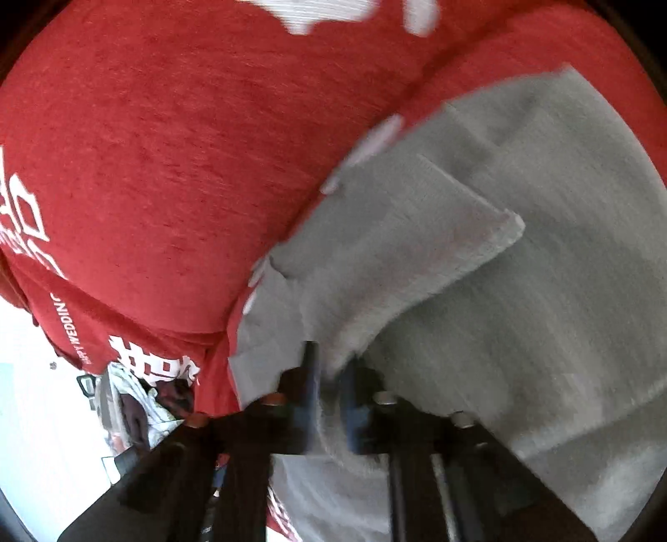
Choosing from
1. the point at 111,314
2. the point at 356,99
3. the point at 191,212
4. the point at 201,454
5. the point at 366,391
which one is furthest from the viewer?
the point at 111,314

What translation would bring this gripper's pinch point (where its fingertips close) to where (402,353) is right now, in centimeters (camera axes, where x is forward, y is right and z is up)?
(0.6, 4.0, -0.2)

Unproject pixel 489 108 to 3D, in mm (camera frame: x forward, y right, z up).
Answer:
(107, 99, 108)

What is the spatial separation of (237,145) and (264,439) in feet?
0.591

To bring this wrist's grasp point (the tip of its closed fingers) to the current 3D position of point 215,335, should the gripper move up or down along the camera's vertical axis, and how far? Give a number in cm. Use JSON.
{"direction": "down", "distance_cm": 7.2}

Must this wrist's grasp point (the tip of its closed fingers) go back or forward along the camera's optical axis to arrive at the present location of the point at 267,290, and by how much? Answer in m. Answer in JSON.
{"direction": "forward", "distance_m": 0.152}

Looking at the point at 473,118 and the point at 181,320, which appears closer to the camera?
the point at 473,118

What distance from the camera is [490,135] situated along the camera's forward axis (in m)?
0.109

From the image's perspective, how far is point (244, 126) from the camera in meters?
0.146

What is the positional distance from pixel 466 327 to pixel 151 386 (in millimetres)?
924

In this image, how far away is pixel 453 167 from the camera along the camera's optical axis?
0.127 metres

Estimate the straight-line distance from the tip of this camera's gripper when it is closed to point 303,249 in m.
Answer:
0.128

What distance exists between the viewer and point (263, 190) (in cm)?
21.2

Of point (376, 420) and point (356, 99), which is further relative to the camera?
point (356, 99)

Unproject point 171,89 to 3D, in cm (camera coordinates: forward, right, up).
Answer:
(10.6, -10.2, 12.6)

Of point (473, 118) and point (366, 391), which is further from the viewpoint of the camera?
point (473, 118)

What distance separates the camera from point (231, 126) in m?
0.143

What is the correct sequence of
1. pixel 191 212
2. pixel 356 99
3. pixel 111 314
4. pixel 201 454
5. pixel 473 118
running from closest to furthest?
pixel 201 454, pixel 473 118, pixel 356 99, pixel 191 212, pixel 111 314

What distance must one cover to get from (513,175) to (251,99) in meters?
0.162

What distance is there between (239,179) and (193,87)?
0.090m

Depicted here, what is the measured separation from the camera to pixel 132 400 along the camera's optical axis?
0.620m

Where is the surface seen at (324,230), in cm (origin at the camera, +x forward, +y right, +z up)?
(20.9, -0.3, 4.4)

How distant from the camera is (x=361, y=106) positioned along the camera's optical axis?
16.5cm

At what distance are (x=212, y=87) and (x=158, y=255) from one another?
191mm

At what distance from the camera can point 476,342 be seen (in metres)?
0.107

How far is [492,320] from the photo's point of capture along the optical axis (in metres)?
0.103
